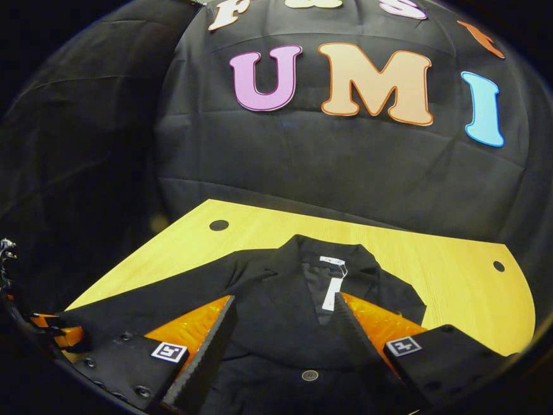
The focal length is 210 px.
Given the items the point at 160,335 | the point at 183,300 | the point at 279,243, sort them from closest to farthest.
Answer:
the point at 160,335
the point at 183,300
the point at 279,243

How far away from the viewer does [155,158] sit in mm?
955

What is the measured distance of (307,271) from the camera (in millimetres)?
390

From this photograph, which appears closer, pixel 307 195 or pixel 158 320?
pixel 158 320

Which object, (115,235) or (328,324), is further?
(115,235)

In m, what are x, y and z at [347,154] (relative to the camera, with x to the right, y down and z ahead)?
(0.225, -0.196, 0.621)

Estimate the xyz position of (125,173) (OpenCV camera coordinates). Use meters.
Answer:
(-0.694, -0.199, 0.772)

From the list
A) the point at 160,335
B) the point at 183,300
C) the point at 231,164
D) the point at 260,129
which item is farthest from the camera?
the point at 231,164

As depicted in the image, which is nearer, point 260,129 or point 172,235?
point 172,235

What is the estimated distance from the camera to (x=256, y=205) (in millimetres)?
840

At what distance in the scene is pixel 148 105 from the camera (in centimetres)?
72.0

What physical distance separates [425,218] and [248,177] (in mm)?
669

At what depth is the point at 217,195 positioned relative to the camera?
90.2 cm

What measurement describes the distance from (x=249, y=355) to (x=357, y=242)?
38.6 centimetres

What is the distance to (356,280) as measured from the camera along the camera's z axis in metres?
0.33

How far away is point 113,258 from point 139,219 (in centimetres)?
27.5

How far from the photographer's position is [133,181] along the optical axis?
83.3 cm

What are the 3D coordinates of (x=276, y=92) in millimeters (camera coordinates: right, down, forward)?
(-2, -456, 625)

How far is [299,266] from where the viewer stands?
1.273 feet

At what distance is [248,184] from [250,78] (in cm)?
47.7

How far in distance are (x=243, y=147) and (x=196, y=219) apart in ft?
1.19

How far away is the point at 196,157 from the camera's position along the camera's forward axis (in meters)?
0.86

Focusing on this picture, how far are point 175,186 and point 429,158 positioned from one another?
108.8cm
